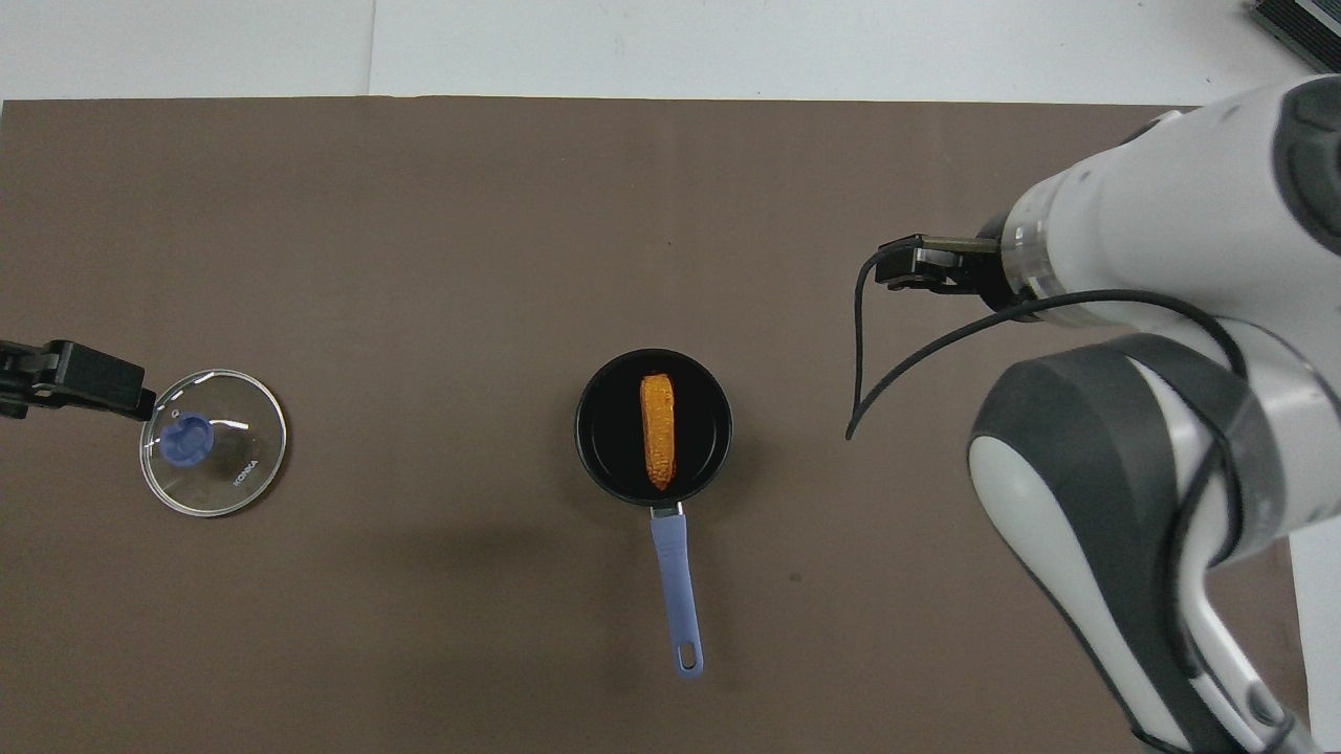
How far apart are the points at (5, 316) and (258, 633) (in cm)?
51.2
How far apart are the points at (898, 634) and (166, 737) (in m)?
0.844
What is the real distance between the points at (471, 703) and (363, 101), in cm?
75.5
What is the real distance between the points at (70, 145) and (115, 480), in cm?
44.6
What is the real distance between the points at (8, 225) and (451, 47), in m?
0.593
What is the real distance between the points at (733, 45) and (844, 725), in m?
0.854
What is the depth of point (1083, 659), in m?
0.844
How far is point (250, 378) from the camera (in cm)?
86.3
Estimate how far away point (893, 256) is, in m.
0.506
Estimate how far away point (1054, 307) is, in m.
0.386
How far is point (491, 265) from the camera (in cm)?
89.6
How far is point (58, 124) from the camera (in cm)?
92.9
